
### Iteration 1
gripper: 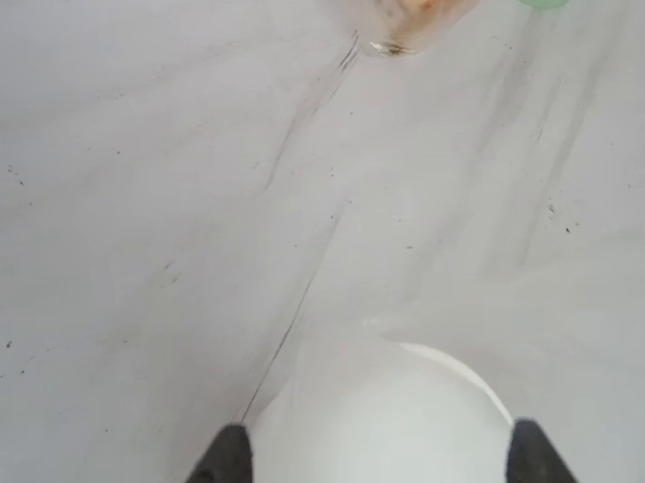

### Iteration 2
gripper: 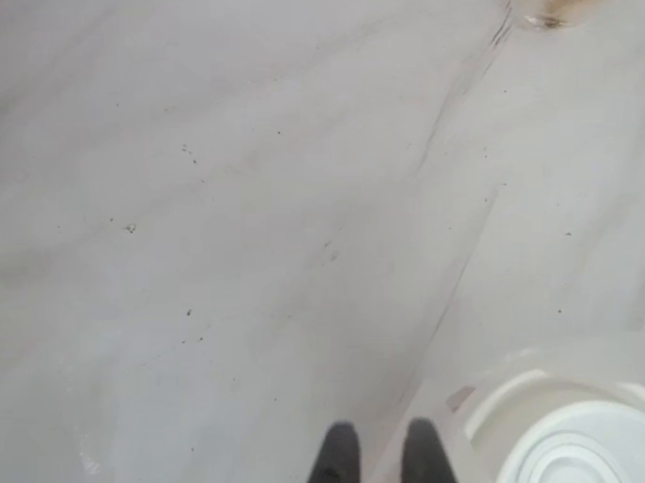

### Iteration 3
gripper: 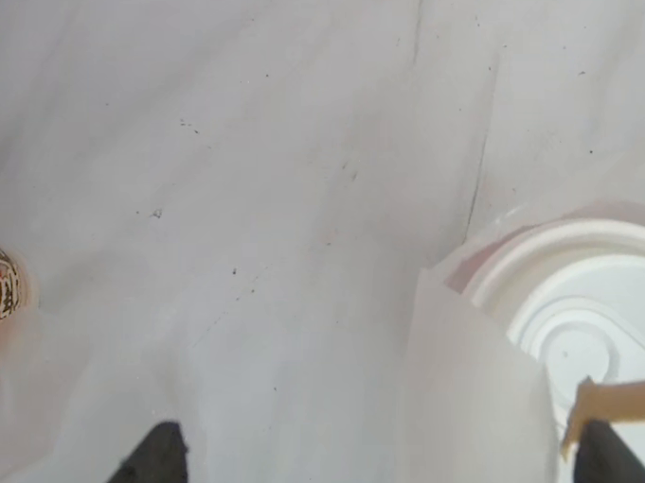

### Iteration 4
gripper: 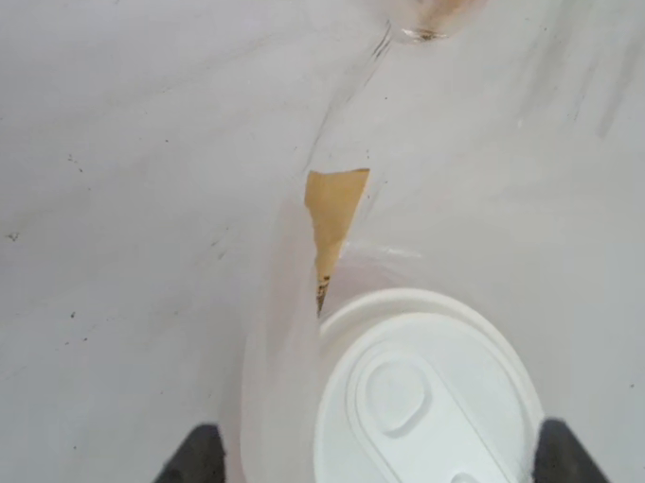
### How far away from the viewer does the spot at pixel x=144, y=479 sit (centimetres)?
34.6cm

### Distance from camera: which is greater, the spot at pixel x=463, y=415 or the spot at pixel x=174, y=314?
the spot at pixel x=174, y=314

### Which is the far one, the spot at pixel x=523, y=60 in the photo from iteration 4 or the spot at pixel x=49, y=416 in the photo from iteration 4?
the spot at pixel x=523, y=60 in the photo from iteration 4

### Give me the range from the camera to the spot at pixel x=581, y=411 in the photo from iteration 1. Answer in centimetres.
41.9cm

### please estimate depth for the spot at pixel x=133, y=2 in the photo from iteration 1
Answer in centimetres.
40.1cm

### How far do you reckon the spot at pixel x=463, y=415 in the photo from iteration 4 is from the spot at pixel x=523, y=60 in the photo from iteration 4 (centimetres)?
34.8cm

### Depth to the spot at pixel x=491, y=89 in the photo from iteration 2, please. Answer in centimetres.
39.6cm

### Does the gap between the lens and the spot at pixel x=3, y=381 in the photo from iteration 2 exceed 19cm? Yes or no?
yes

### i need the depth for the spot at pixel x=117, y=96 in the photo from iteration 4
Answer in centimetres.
39.9cm

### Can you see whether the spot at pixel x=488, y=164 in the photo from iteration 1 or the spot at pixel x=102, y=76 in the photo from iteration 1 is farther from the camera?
the spot at pixel x=488, y=164 in the photo from iteration 1

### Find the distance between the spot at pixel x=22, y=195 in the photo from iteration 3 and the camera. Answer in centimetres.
36.8cm

